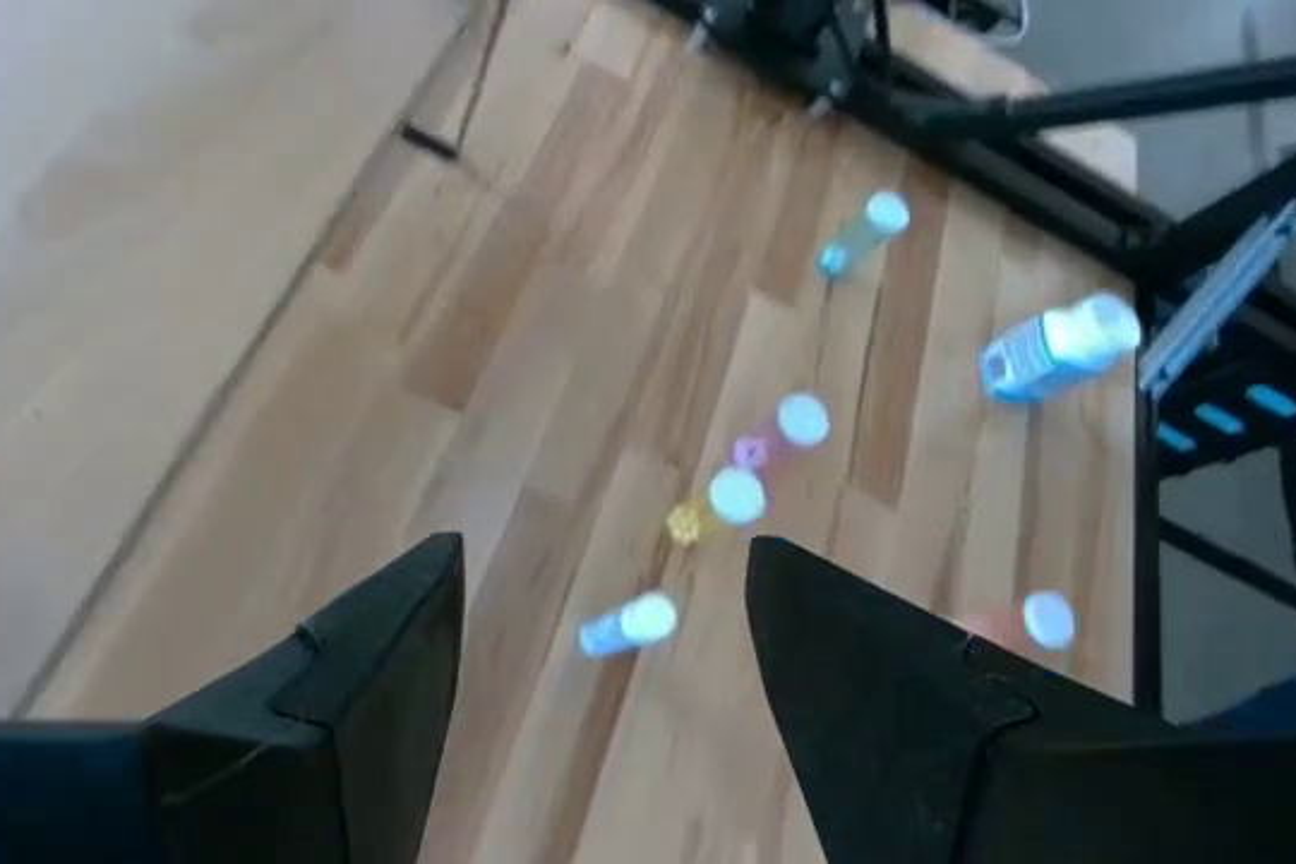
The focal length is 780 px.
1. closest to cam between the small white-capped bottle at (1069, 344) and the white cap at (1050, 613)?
the white cap
